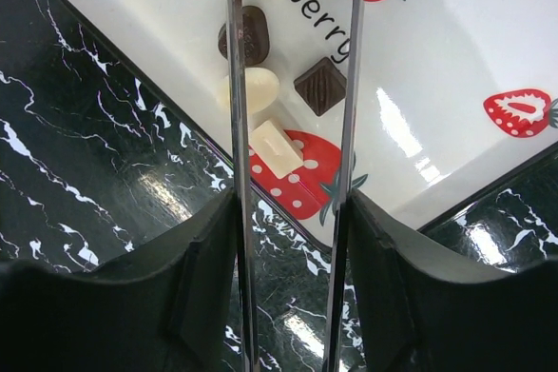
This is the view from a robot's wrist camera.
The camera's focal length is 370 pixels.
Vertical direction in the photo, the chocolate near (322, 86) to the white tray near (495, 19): up.
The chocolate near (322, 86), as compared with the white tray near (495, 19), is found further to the left in the image.
